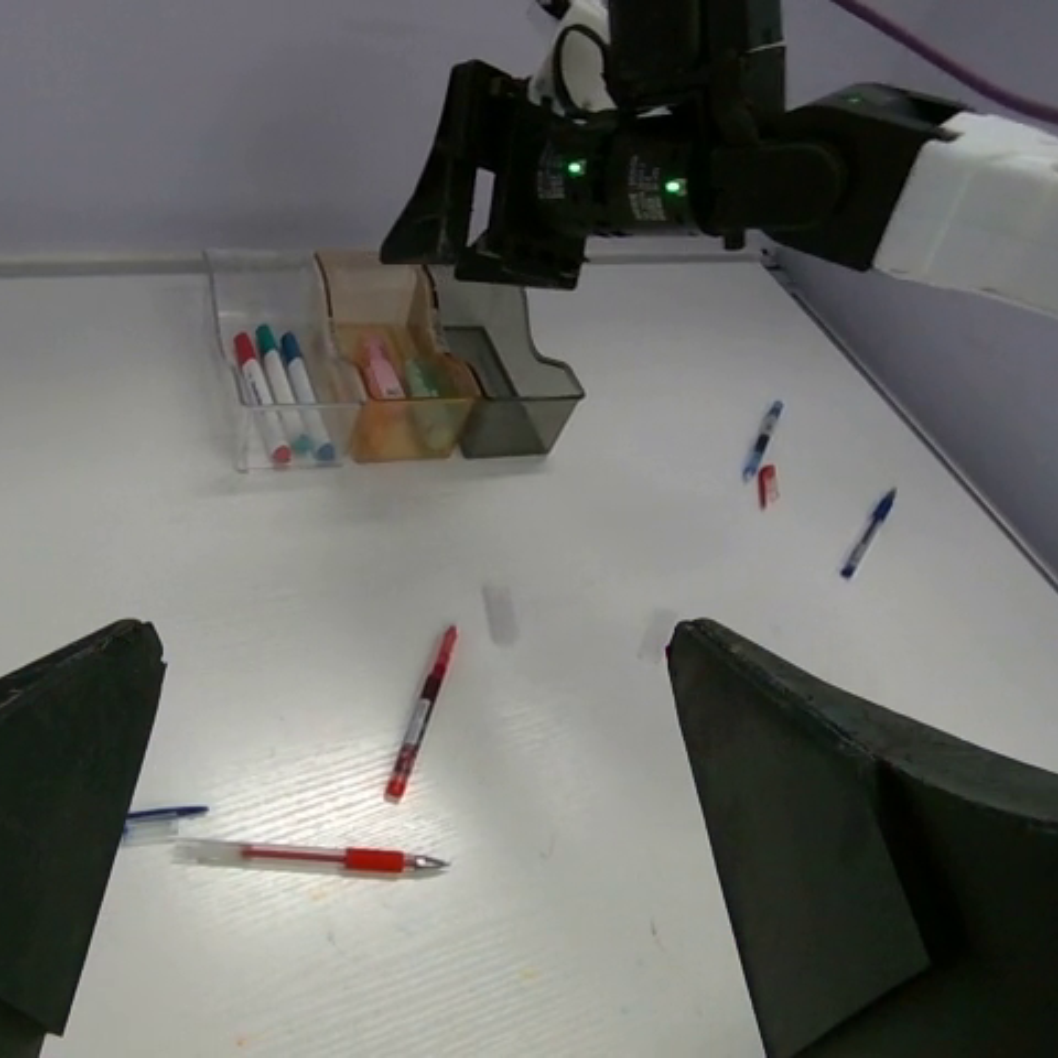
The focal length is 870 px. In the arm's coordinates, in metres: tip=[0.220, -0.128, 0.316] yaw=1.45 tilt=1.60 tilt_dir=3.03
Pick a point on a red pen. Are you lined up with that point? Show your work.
Red pen: pixel (428, 695)
Where the gripper would land if lowered vertically: (258, 1025)
Offset right in the picture ≈ 0.073 m
Offset up in the picture ≈ 0.171 m
Picture right, in the arm's axes = (cos(yaw), sin(yaw)) = (cos(1.45), sin(1.45)) = (0.121, 0.993)
Picture up, in the arm's axes = (-sin(yaw), cos(yaw)) = (-0.993, 0.121)
Move = offset right · picture right + offset up · picture up = 0.073 · (0.121, 0.993) + 0.171 · (-0.993, 0.121) = (-0.161, 0.093) m
Goal = tip + move = (0.220, -0.128) + (-0.161, 0.093) = (0.059, -0.035) m
Length of the move = √((-0.161)² + 0.093²) = 0.186 m
Lined up (within 0.02 m)? 0.186 ≥ 0.02, so no
